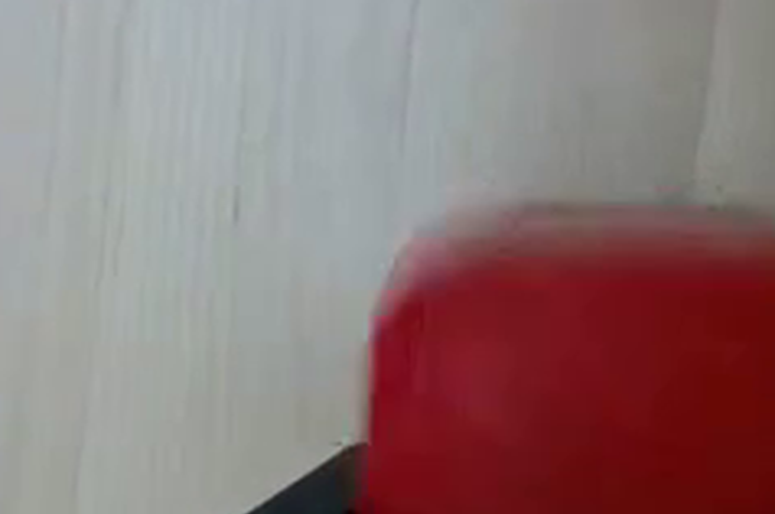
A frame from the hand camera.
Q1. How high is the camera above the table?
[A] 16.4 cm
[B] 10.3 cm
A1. A

